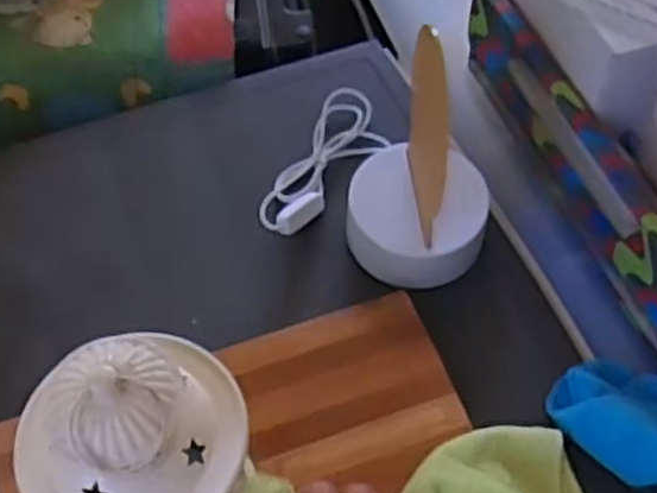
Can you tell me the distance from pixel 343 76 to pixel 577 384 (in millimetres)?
306

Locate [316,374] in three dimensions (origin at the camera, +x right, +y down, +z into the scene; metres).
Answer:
(-0.007, 0.079, 0.534)

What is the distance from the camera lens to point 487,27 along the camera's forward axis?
63.9cm

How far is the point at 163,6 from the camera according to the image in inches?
28.45

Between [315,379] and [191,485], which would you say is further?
[315,379]

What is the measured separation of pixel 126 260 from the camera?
605 millimetres

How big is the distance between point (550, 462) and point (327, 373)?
0.462 feet

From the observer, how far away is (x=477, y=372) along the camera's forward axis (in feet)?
1.858

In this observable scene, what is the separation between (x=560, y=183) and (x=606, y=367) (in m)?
0.130

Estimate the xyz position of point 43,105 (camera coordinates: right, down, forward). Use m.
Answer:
(-0.234, -0.116, 0.708)

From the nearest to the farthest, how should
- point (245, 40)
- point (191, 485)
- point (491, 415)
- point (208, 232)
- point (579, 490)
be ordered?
1. point (191, 485)
2. point (579, 490)
3. point (491, 415)
4. point (208, 232)
5. point (245, 40)

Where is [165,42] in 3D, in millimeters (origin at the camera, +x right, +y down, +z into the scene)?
(-132, -166, 704)

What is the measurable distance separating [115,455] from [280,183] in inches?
12.36

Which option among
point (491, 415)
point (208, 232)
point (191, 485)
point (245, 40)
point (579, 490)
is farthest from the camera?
point (245, 40)

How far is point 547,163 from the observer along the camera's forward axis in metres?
0.620

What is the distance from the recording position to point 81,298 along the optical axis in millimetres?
587

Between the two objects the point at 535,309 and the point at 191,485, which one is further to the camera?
the point at 535,309

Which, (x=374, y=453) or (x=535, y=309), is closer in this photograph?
(x=374, y=453)

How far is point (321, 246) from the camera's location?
0.616 m

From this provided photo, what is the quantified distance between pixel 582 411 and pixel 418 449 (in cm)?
9.9

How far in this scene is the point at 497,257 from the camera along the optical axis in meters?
0.599

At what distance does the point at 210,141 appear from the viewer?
0.669 meters

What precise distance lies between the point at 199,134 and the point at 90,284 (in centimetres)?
15.3
